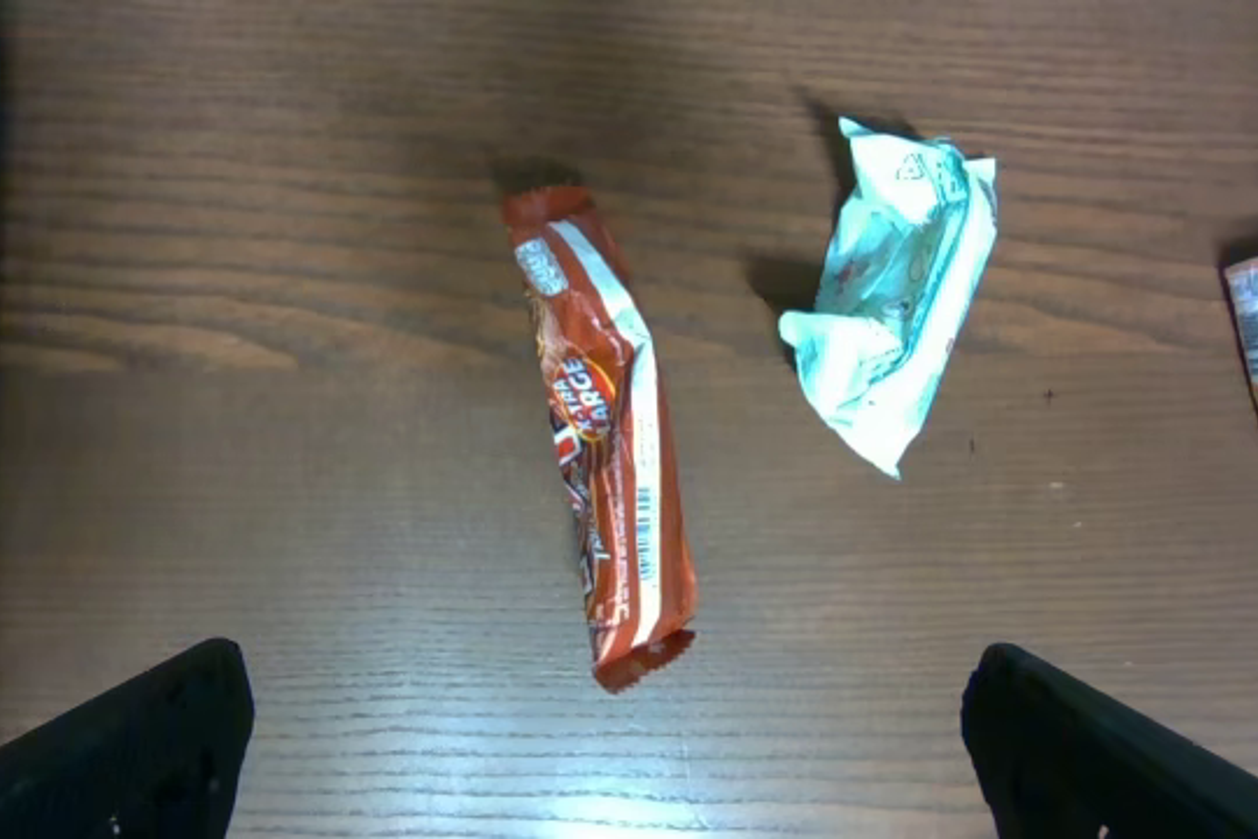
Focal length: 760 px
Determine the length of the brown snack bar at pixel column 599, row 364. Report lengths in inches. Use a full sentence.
From one end to the other, the brown snack bar at pixel column 599, row 364 is roughly 6.6 in.

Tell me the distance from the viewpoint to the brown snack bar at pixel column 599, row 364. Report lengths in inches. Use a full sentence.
The camera is separated from the brown snack bar at pixel column 599, row 364 by 10.1 in.

